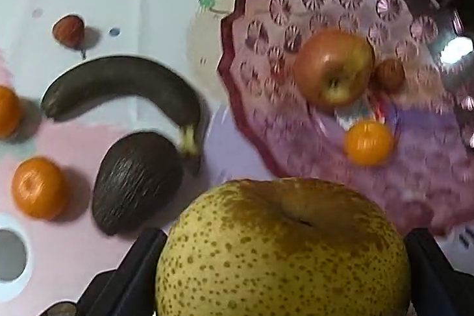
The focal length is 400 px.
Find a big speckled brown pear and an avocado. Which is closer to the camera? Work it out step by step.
Big speckled brown pear: pixel (283, 286), depth ≈ 8.0 cm
Avocado: pixel (137, 182), depth ≈ 24.5 cm
Comparison: 8.0 < 24.5
Answer: big speckled brown pear
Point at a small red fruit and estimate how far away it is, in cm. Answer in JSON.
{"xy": [69, 31], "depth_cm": 30.4}
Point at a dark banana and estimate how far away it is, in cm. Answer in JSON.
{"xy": [127, 88], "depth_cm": 30.5}
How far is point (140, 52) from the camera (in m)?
0.341
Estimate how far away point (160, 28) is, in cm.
35.8
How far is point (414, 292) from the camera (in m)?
0.098
